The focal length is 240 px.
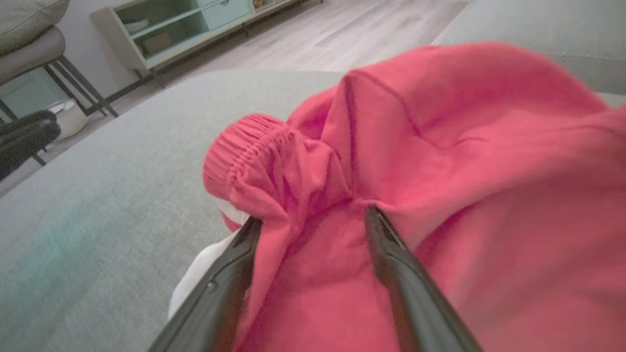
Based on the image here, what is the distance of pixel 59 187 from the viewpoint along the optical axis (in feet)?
0.832

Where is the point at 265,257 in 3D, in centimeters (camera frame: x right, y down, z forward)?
(-1.7, 2.2, 8.6)

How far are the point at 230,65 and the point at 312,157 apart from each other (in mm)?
1874

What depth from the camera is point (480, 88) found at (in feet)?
0.339

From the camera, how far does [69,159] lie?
0.998ft

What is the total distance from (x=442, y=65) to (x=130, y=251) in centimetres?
20.5

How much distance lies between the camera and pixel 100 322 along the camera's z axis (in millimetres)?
129

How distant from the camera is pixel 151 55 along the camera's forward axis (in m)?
1.612

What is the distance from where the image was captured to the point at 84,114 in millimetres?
1474

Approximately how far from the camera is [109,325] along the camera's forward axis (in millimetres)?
126

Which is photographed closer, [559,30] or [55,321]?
[55,321]

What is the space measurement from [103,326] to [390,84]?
7.44 inches

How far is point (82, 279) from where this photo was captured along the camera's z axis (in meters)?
0.153

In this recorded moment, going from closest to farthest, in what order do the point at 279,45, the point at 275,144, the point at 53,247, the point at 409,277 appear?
the point at 409,277, the point at 275,144, the point at 53,247, the point at 279,45

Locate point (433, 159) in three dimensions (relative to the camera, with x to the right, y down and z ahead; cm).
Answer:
(5.3, -1.6, 10.5)

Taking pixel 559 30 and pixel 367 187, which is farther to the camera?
pixel 559 30

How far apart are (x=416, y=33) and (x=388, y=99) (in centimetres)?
163.0

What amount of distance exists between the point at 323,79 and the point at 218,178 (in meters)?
0.247

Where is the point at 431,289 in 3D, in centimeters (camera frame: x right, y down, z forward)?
(3.3, 2.6, 6.7)

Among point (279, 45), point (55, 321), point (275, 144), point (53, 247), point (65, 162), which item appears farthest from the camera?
point (279, 45)

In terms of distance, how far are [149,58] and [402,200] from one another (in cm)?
208.7

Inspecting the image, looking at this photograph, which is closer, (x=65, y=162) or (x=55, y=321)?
(x=55, y=321)

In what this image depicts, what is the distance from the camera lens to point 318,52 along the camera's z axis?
1.468m
